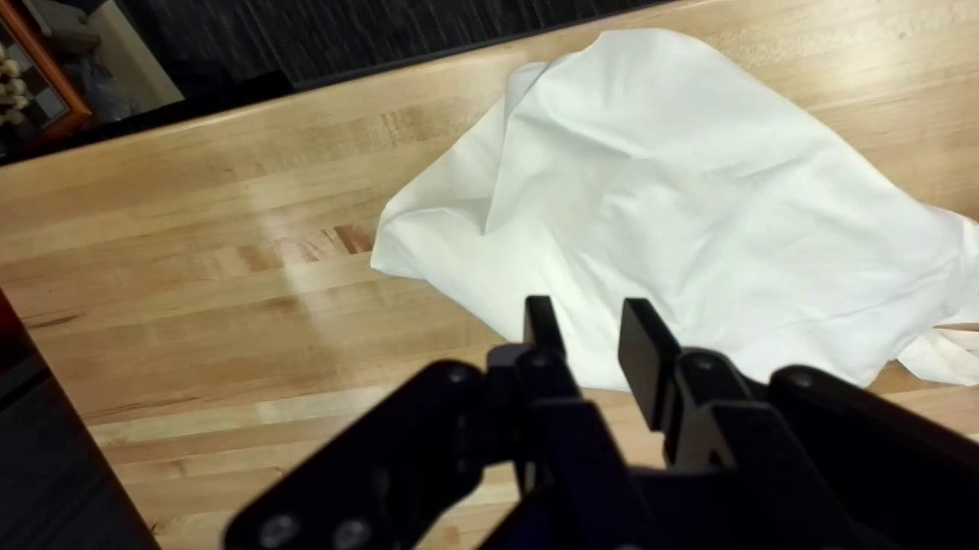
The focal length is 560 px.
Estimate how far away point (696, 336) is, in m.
0.354
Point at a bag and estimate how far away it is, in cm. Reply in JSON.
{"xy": [688, 192], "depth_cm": 29.7}
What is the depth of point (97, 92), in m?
1.206
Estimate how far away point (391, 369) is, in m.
0.514
